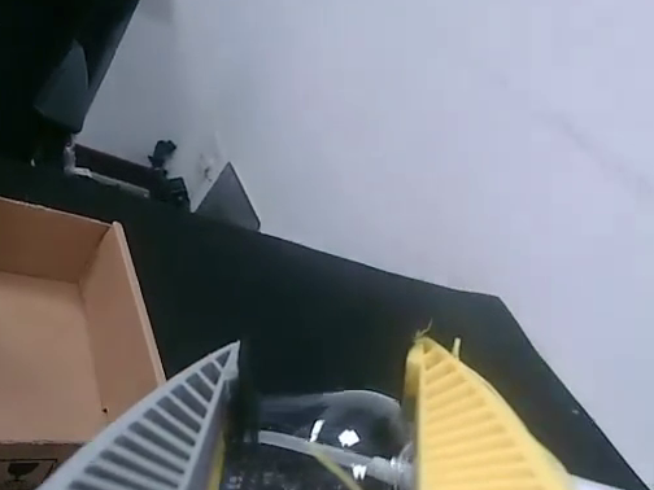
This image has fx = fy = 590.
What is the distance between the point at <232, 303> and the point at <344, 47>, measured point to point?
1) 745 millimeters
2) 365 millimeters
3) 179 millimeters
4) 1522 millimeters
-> 1) 745 millimeters
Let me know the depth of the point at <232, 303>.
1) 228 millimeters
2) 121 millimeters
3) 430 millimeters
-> 3) 430 millimeters
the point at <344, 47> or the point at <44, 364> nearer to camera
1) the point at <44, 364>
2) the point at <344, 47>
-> 1) the point at <44, 364>
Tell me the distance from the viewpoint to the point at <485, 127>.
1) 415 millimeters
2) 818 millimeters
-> 2) 818 millimeters
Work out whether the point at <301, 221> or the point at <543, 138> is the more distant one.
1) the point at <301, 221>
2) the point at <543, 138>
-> 1) the point at <301, 221>
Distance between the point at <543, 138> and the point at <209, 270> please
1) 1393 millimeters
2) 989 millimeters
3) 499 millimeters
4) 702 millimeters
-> 3) 499 millimeters
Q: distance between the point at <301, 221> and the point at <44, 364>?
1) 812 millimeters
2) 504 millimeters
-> 1) 812 millimeters
